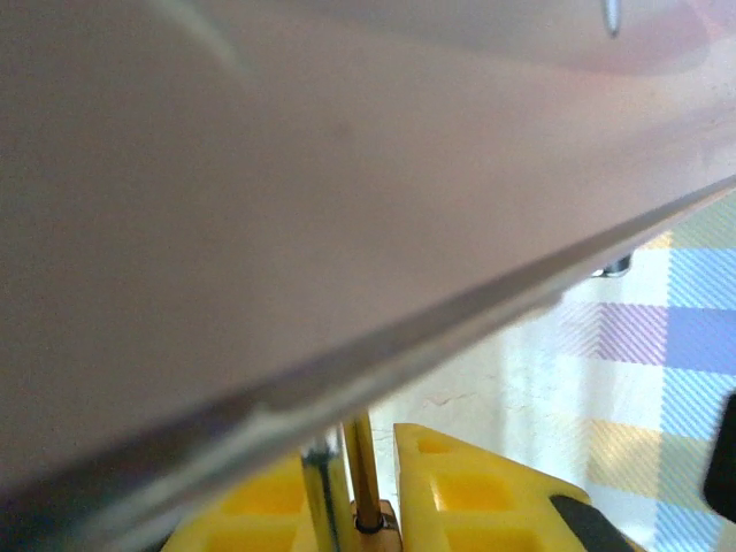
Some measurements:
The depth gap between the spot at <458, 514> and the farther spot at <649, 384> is 57 centimetres.
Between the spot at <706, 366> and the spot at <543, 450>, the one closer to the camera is the spot at <543, 450>.
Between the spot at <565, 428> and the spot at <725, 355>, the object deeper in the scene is the spot at <725, 355>.
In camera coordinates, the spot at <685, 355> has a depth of 62 centimetres.
